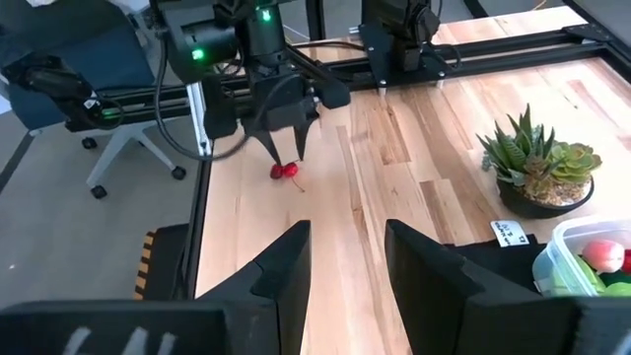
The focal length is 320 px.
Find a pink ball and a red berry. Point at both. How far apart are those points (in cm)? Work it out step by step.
Pink ball: at (603, 251), depth ≈ 32.6 cm
Red berry: at (277, 171), depth ≈ 48.1 cm
Offset in the image plane ≈ 36.7 cm
Depth offset = 48.1 - 32.6 = 15.5 cm
Total distance = √(offset in the image plane² + depth offset²) = √(36.7² + 15.5²) = 39.8 cm
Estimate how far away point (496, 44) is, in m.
0.627
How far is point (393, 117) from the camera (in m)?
0.550
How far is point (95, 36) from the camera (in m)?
1.403
